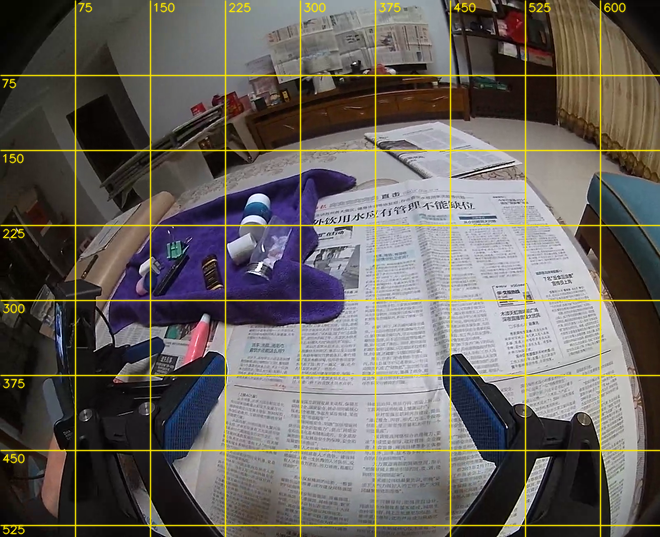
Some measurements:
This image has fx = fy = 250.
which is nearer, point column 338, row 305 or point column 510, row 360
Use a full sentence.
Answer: Of point column 338, row 305 and point column 510, row 360, the shallower in depth is point column 510, row 360.
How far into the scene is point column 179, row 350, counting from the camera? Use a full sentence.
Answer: From the lens, point column 179, row 350 is about 0.238 meters away.
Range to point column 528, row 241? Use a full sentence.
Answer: The depth at point column 528, row 241 is 0.213 meters.
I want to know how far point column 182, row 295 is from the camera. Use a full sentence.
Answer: The image puts point column 182, row 295 at a depth of 0.237 meters.
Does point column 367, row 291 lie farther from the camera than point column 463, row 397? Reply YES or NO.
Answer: YES.
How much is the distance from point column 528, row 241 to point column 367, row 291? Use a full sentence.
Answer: In the real scene, point column 528, row 241 and point column 367, row 291 are separated by 0.186 meters, point to point.
